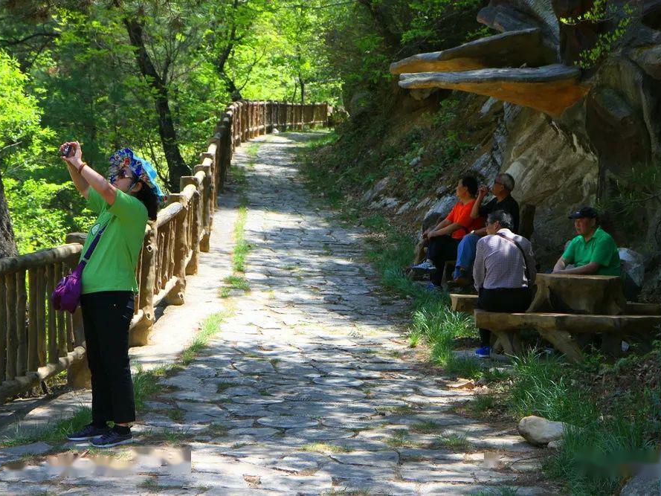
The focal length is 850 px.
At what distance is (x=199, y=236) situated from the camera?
1220 cm

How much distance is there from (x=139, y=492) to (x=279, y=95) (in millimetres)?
51917

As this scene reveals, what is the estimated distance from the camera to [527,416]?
560 centimetres

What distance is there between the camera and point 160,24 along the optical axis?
1786 cm

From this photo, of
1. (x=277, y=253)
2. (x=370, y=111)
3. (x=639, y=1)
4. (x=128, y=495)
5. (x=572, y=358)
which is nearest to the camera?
(x=128, y=495)

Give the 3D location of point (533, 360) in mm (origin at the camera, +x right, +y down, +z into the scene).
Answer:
(1573, 870, 6597)

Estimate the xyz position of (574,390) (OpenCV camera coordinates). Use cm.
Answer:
(169, 98, 590)

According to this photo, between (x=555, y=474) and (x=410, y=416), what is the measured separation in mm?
1623

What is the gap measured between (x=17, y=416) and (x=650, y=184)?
5.49 metres

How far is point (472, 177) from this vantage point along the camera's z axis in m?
10.5

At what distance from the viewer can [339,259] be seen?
42.3ft

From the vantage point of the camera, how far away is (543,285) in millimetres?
7146

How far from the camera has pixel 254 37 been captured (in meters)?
28.5

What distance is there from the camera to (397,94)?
68.9ft

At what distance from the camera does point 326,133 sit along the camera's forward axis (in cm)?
3632

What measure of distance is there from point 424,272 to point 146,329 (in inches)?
166

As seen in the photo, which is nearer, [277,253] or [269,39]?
[277,253]

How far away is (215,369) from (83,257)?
239 cm

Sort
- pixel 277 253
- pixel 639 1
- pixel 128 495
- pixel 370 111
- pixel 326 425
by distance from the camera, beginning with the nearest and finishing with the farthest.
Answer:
pixel 128 495 < pixel 326 425 < pixel 639 1 < pixel 277 253 < pixel 370 111

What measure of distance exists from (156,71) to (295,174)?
473 centimetres

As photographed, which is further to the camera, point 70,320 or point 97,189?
point 70,320

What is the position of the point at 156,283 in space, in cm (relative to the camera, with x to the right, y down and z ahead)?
(-182, 37, 892)
